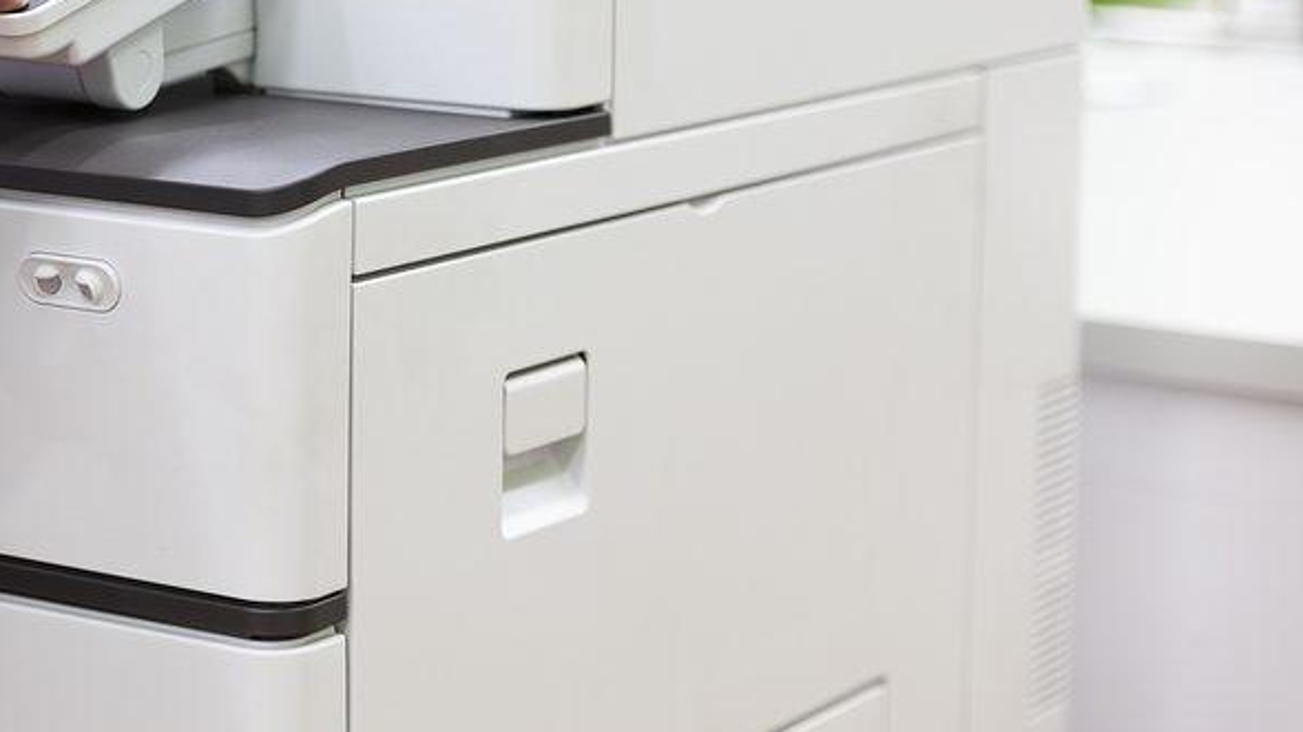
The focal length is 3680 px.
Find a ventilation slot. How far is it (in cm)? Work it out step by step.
Pixel: (1054, 547)
Edges: (1045, 715), (1067, 379)
Size in the image = sqrt((1067 - 1045)**2 + (715 - 379)**2) = 337 px
Actual size ~ 15.9 cm
Distance from the camera = focal length * actual size / size in the image = 3680 * 15.9 / 337 = 173.6 cm
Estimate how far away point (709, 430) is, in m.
1.487
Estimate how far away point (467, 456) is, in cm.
137.9
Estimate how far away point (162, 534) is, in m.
1.330
